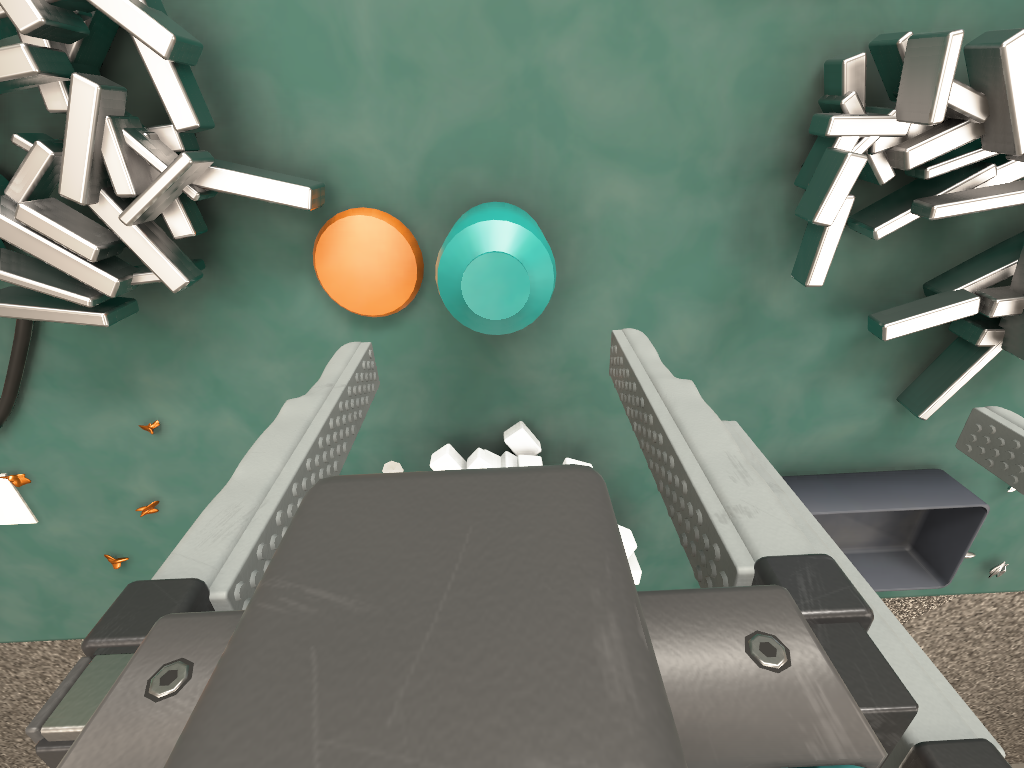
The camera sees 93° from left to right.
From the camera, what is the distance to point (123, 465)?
1.225 ft

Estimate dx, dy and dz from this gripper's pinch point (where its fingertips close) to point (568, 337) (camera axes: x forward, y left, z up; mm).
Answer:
(164, -45, 23)

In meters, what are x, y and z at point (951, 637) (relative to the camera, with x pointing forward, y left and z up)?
(1.701, -1.545, -0.891)

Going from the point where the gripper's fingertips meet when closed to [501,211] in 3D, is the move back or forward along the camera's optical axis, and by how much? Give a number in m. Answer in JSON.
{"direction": "forward", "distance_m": 0.081}

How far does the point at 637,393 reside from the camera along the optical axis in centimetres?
13.3

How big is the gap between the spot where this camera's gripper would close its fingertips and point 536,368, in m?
0.18

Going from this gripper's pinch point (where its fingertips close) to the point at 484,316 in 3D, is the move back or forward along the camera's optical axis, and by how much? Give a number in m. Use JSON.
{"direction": "forward", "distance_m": 0.077}

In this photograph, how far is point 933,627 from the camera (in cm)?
167.3

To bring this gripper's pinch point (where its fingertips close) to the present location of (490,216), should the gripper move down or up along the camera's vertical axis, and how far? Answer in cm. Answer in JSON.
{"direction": "up", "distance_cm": 7.3}

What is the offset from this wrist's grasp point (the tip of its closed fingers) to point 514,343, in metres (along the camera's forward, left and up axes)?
(0.165, -0.008, 0.019)

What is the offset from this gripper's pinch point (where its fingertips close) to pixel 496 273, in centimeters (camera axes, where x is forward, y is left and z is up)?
(6.7, 0.1, 4.4)

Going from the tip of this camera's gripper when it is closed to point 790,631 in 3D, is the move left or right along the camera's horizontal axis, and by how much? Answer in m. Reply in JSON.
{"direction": "right", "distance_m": 0.039}

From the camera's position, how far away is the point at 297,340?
0.33m

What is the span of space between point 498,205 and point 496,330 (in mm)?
73

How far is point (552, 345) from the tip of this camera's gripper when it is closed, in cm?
17.1

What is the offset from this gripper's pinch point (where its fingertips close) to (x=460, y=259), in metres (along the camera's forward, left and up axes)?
(0.069, 0.019, 0.052)

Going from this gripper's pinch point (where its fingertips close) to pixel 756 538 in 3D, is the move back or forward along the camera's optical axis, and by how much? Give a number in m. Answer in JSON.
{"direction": "back", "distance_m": 0.088}

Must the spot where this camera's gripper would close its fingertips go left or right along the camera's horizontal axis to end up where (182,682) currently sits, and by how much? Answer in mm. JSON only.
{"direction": "left", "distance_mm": 30}

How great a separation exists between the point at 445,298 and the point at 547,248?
5.8 centimetres

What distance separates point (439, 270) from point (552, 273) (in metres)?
0.06
